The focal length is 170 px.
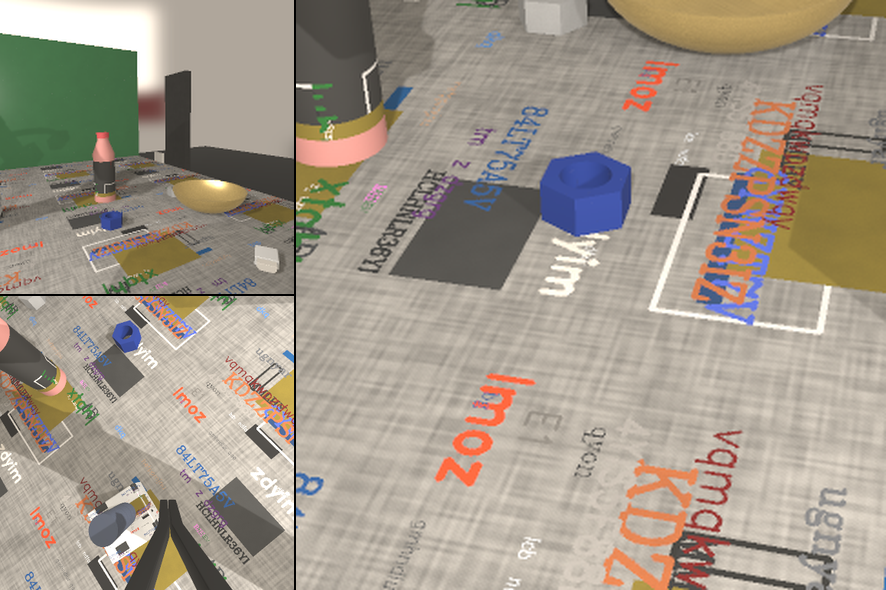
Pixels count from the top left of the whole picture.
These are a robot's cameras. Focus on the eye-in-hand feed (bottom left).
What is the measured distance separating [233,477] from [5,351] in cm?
32.2

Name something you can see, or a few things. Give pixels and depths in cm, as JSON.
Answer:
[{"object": "nut", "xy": [125, 332], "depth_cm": 29.3}, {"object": "box", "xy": [139, 524], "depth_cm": 20.3}, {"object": "bottle", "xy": [7, 349], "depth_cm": 21.3}, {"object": "cylinder", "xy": [111, 524], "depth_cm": 15.1}]

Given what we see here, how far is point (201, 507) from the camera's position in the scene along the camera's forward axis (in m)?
0.232

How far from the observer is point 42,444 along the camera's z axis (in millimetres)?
298

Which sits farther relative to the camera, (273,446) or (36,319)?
(36,319)

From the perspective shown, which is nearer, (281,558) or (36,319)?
(281,558)

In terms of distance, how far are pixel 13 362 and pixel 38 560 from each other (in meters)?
0.277

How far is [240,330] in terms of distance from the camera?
0.262 meters

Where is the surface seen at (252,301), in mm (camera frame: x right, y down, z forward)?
(167, -224, 266)

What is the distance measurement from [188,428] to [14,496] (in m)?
0.294

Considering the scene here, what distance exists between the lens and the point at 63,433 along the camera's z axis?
0.963 feet

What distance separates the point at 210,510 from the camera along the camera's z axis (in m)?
0.229

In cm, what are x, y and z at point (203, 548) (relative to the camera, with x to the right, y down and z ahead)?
(7.5, 13.8, 22.4)

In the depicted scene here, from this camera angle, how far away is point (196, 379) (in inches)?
10.36

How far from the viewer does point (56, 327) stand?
0.334 m

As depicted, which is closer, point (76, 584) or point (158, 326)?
point (76, 584)

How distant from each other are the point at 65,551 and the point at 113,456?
0.153 metres

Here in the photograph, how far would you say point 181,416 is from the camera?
10.17 inches
